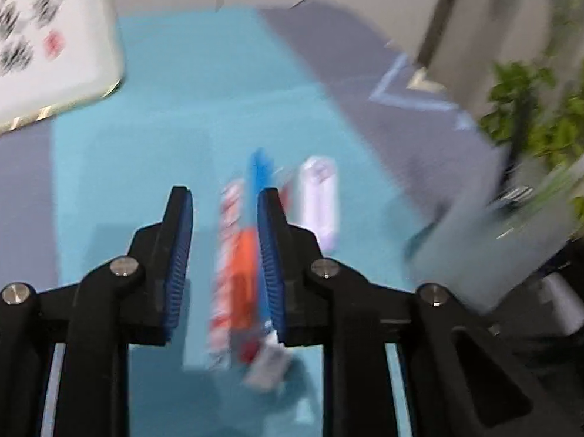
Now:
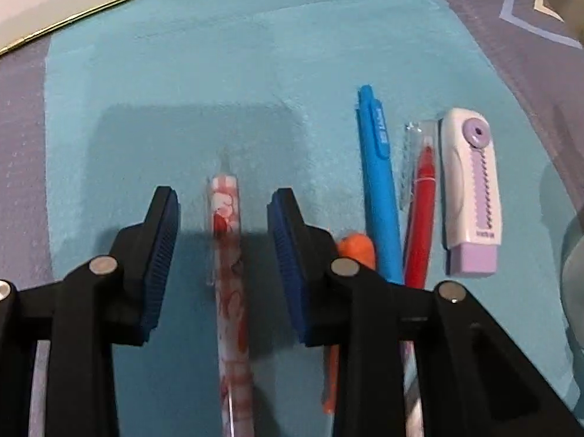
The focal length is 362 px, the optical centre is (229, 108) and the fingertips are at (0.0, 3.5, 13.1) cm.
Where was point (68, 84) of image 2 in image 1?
[64, 150]
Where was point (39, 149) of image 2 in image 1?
[46, 188]
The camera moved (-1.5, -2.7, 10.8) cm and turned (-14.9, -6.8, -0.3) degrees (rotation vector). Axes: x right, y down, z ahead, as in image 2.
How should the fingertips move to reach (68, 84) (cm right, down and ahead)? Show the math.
Same point in image 1: (64, 150)
Lens distortion: too large to triangulate
Depth by eye ≈ 16.5 cm
Right of the camera ≈ -7.9 cm
Down from the camera ≈ -1.2 cm
Offset = (right, down, depth) − fingertips = (-7.9, -1.2, 16.5) − (0.0, 3.5, 13.1) = (-7.9, -4.7, 3.4) cm
Between the fingers? no
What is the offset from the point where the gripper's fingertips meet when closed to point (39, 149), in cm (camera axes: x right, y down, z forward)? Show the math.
Same point in image 1: (46, 188)
Lens distortion: too large to triangulate
Depth by eye ≈ 14.5 cm
Right of the camera ≈ -8.5 cm
Down from the camera ≈ 1.8 cm
Offset = (right, down, depth) − fingertips = (-8.5, 1.8, 14.5) − (0.0, 3.5, 13.1) = (-8.5, -1.7, 1.4) cm
Between the fingers? no
